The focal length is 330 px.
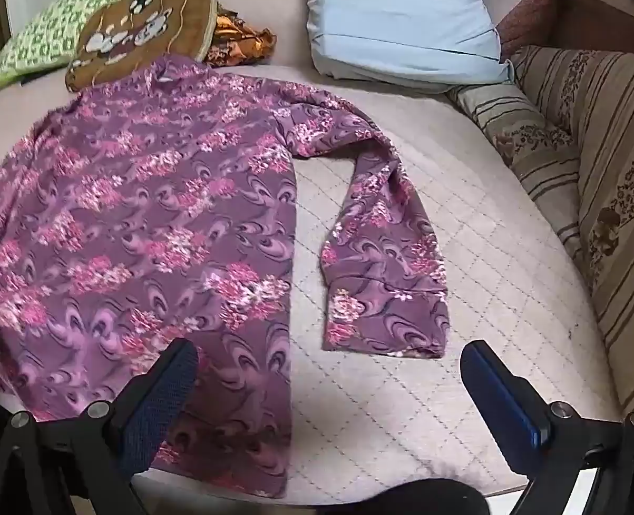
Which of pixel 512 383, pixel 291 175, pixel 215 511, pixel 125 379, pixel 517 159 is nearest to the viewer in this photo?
pixel 512 383

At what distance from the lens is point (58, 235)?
0.863ft

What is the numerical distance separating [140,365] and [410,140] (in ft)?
1.375

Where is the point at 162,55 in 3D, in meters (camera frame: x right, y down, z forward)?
(-0.274, -0.352, 0.443)

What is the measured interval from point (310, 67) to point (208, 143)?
1.137ft

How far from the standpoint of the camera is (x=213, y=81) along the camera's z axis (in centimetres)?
46.9

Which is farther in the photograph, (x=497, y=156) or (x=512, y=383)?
(x=497, y=156)

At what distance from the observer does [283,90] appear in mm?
449

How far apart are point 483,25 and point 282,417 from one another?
0.705 m

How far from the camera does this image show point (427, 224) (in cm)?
28.6

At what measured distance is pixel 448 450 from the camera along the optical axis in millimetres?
195

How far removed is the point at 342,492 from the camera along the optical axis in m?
0.178

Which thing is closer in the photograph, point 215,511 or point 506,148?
point 215,511

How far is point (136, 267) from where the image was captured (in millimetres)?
258

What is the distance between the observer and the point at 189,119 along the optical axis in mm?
416

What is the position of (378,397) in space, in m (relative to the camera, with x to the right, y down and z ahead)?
(0.044, 0.101, 0.217)

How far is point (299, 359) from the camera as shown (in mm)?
231

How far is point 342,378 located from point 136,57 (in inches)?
25.84

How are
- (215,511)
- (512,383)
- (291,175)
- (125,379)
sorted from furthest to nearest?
(291,175)
(125,379)
(215,511)
(512,383)

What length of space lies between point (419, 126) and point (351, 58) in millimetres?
157

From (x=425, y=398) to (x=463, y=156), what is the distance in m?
0.344

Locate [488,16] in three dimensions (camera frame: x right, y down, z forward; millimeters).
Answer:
(345, -484, 452)

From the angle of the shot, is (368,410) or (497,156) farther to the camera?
(497,156)
